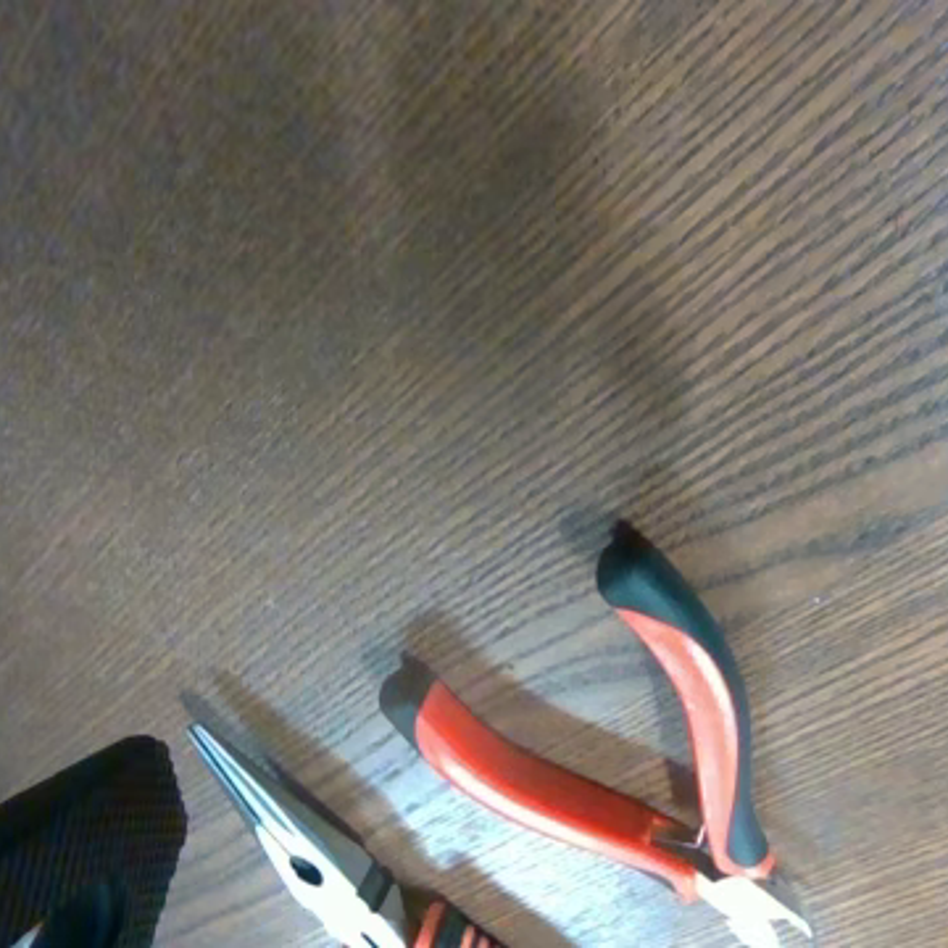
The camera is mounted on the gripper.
Input: Left of the end effector or right of it, where's the pliers located at x=520, y=786?
Output: Left
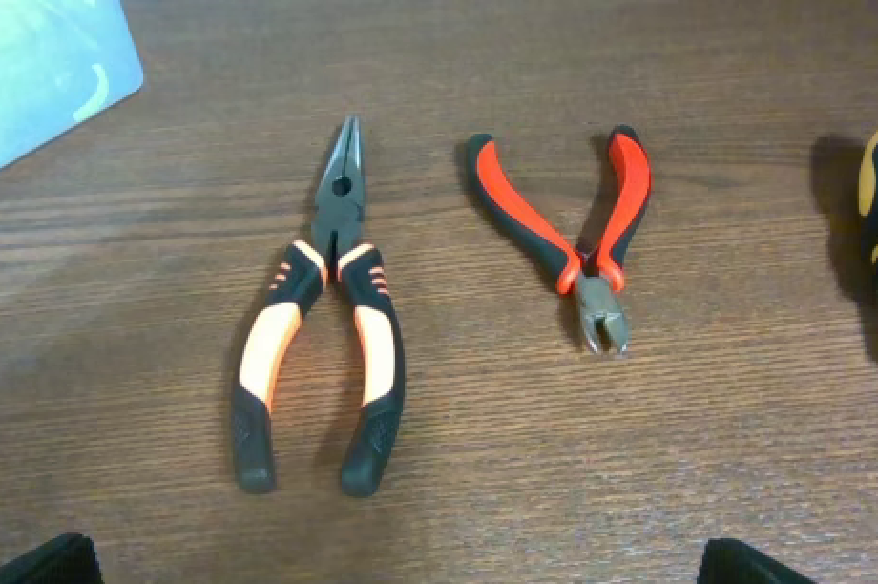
Input: Left of the end effector or right of it, where's the pliers located at x=346, y=258?
Output: Left
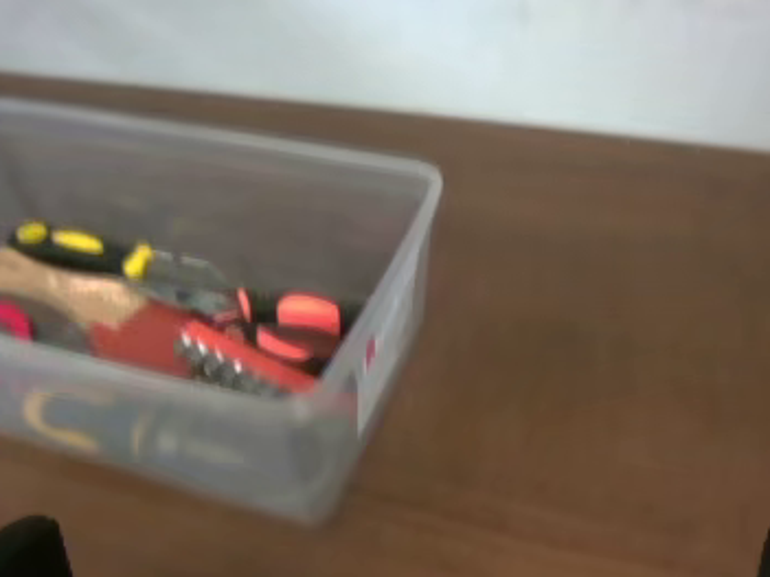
Input: Left of the end effector or right of it, where's the container located at x=310, y=216?
Output: Left
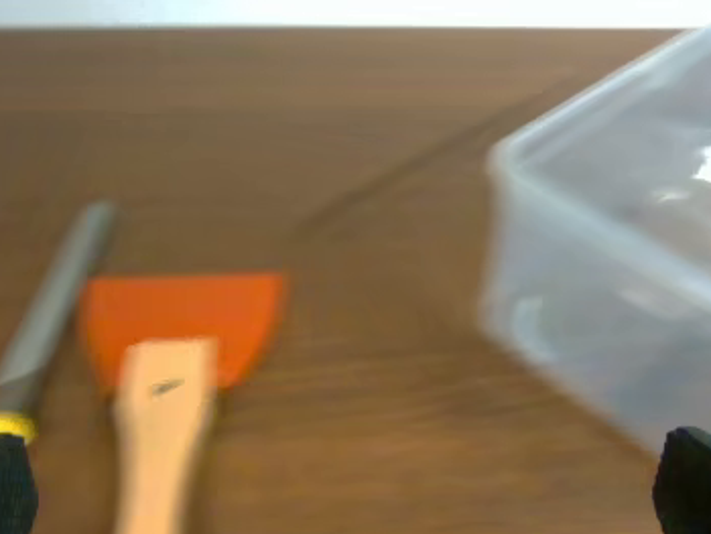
Input: Left of the end effector or right of it, where's the orange blade located at x=210, y=305?
Output: Left
